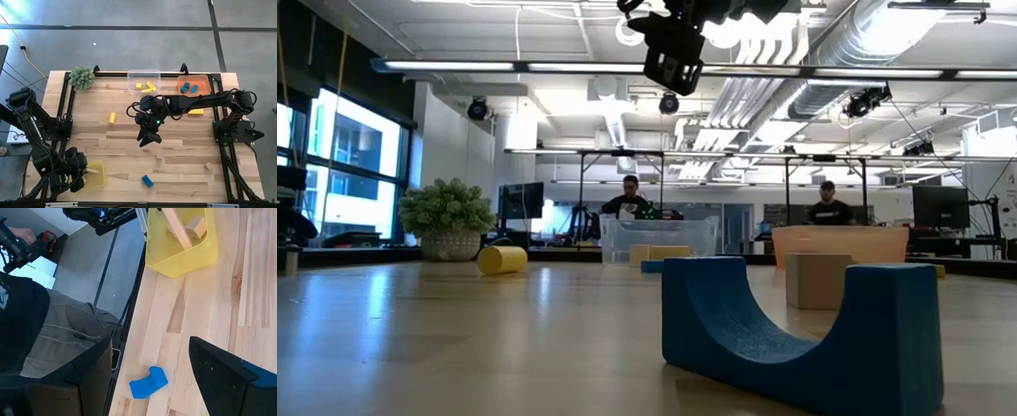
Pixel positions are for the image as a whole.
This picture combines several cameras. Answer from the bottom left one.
From where the camera sits, does pixel <72, 218> lie nearer than pixel <133, 259>? yes
From where the camera sits, does pixel <154, 315> lie nearer than pixel <195, 391>? no
From where the camera sits, does pixel <161, 288> lie nearer than pixel <61, 222>? yes
